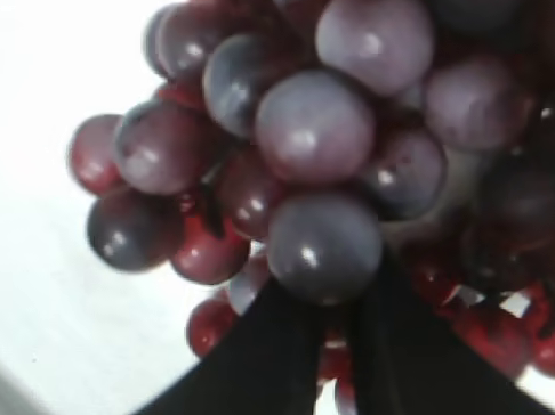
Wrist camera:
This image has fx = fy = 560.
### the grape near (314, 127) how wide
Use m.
I'd put it at 0.020 meters.

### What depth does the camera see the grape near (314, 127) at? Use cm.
It's 8.9 centimeters away.

